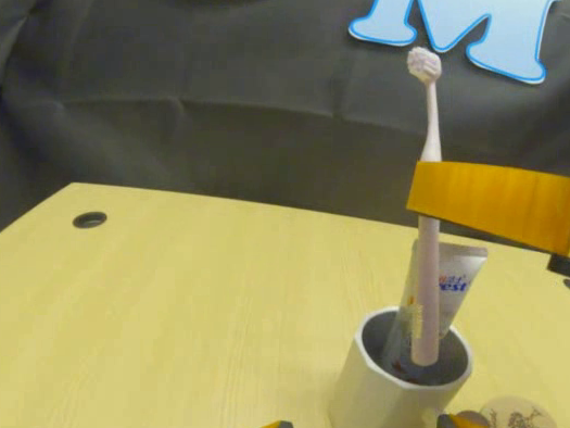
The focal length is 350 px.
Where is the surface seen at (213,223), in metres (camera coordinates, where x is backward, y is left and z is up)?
(-0.578, 0.121, -0.014)

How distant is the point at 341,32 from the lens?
0.569 meters

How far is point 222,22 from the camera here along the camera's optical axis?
0.588 meters

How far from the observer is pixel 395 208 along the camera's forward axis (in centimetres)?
67.5

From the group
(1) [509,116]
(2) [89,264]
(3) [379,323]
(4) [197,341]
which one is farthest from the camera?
(1) [509,116]

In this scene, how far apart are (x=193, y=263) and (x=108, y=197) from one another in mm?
319

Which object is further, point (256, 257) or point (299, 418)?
point (256, 257)

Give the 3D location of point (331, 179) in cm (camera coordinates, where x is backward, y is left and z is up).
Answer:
(-67.3, -8.9, 7.7)

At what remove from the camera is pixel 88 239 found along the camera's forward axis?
1.566ft

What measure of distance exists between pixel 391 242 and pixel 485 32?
527 mm

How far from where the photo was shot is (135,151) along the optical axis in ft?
2.298

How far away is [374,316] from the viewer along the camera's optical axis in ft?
0.747

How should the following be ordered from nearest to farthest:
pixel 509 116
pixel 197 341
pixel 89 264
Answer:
pixel 197 341
pixel 89 264
pixel 509 116

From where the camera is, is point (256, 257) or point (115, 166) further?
point (115, 166)

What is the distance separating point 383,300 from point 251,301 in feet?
0.572

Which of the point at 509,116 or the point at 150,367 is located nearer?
the point at 150,367

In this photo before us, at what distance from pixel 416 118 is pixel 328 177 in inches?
8.38

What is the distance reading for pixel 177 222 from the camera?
568 mm

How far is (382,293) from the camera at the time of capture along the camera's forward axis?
44.3cm

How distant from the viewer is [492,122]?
22.99 inches

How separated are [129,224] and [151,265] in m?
0.144

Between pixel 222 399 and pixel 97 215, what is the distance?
44.6 centimetres

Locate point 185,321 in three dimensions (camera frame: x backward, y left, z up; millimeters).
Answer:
(-348, 112, -124)
